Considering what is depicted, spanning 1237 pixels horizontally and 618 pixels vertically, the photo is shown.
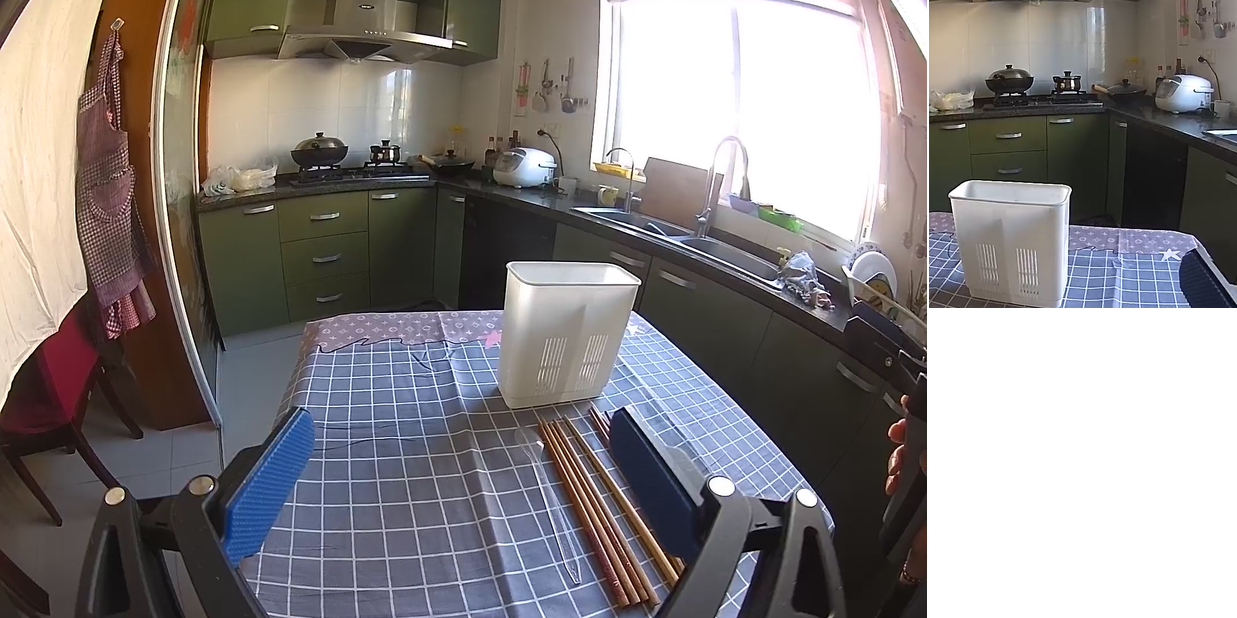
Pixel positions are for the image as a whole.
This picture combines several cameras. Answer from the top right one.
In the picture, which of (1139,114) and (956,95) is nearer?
(1139,114)

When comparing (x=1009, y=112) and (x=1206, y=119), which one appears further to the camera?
(x=1009, y=112)

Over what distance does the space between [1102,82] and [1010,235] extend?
2226 mm

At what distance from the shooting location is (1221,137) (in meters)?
1.100

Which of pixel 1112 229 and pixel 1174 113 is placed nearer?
pixel 1112 229

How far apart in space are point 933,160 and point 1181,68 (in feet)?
5.403

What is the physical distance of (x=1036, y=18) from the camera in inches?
88.07

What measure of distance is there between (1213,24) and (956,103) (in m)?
1.678

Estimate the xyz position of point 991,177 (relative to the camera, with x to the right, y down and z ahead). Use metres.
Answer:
(-0.552, 0.141, 1.895)

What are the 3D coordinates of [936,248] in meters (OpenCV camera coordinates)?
(-0.260, 0.170, 0.513)

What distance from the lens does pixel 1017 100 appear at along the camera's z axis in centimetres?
204.3

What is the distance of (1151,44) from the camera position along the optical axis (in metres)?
2.282

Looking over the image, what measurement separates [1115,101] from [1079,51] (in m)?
0.573

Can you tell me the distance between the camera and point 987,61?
2208 millimetres

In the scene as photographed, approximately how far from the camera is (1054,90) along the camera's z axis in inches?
85.61

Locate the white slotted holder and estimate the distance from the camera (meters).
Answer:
(1012, 243), 0.356 meters

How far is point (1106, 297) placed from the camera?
1.329ft

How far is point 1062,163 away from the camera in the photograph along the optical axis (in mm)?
1992
